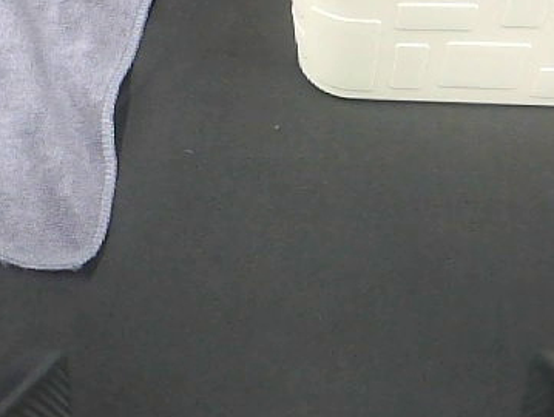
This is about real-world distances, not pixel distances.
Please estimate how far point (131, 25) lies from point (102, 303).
They're about 18.2 cm apart.
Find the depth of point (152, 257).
The depth is 37.5 cm.
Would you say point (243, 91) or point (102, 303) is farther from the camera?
Probably point (243, 91).
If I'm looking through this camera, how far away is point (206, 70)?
About 44.1 cm from the camera.
